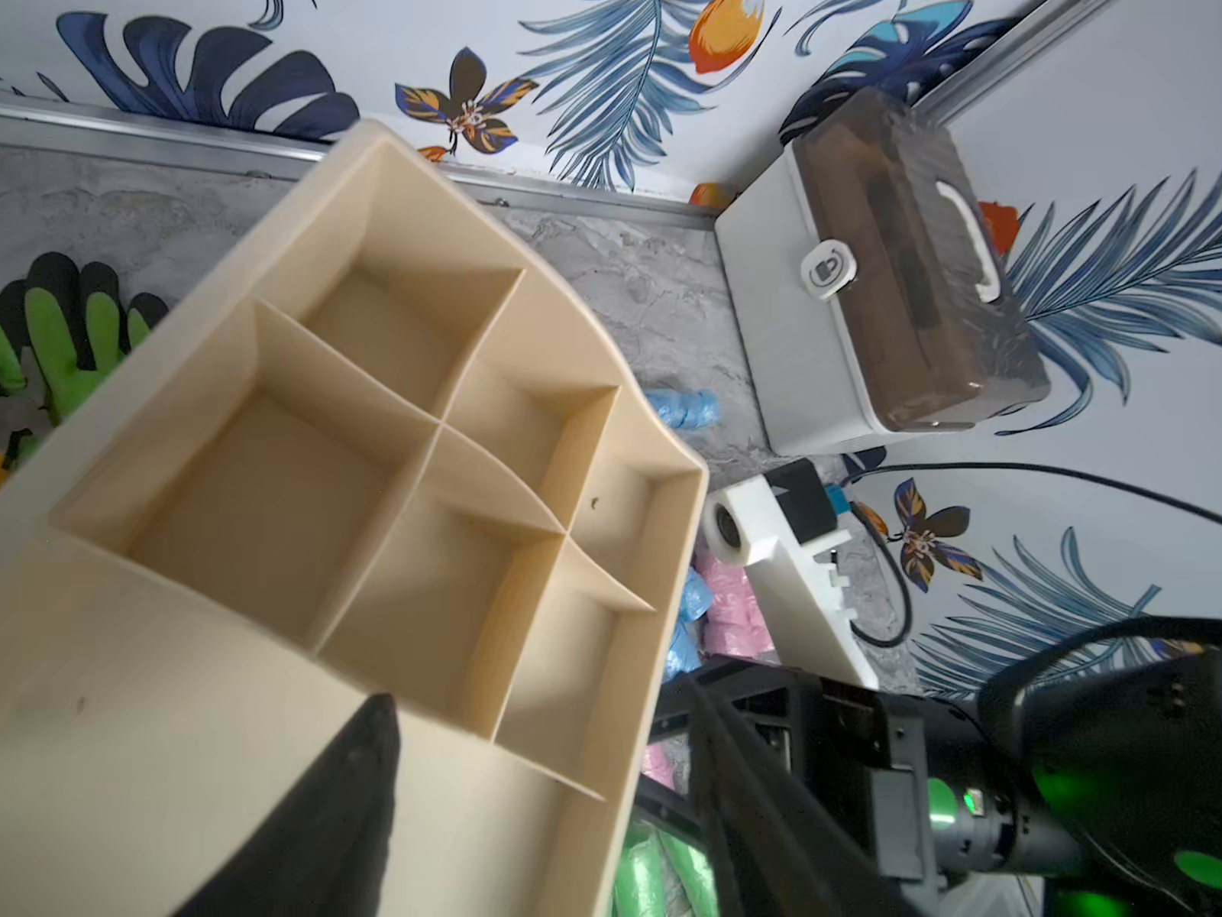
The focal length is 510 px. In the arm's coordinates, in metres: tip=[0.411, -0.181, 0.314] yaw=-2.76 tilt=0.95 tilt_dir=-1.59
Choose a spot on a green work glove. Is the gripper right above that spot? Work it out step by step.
Green work glove: at (56, 333)
Spot straight below the gripper: (341, 673)
Gap right in the image ≈ -0.184 m
Gap up in the image ≈ 0.176 m
Image right, in the arm's axes = (cos(yaw), sin(yaw)) = (cos(-2.76), sin(-2.76)) = (-0.928, -0.372)
Image up, in the arm's axes = (-sin(yaw), cos(yaw)) = (0.372, -0.928)
Move = gap right · image right + gap up · image up = -0.184 · (-0.928, -0.372) + 0.176 · (0.372, -0.928) = (0.236, -0.095) m
New position = tip + move = (0.411, -0.181) + (0.236, -0.095) = (0.647, -0.276) m
Length of the move = √(0.236² + (-0.095)²) = 0.254 m
Lined up (within 0.02 m)? 0.254 ≥ 0.02, so no
